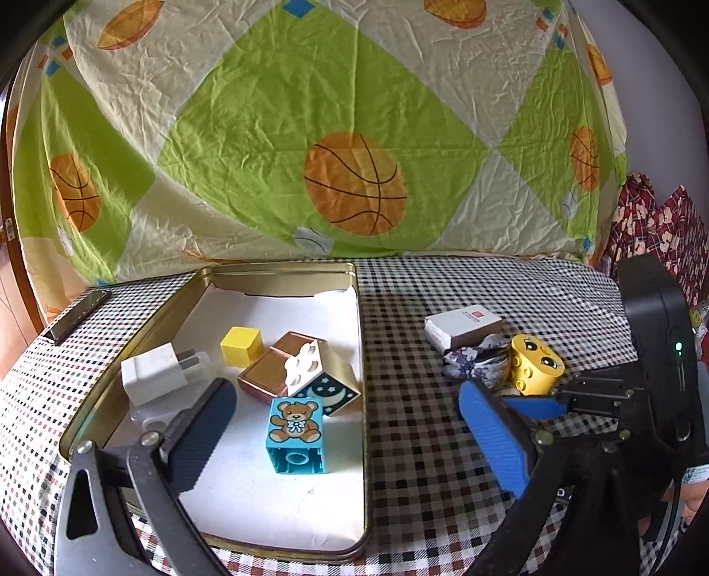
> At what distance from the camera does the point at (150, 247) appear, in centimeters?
Maybe 36.8 centimeters.
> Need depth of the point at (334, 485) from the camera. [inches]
It's about 5.2 inches away.
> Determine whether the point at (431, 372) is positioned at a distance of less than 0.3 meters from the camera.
yes
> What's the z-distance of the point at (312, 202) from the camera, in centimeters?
Approximately 36.9 centimeters.
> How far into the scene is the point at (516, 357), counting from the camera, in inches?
7.8 inches.
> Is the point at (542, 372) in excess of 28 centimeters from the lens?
no
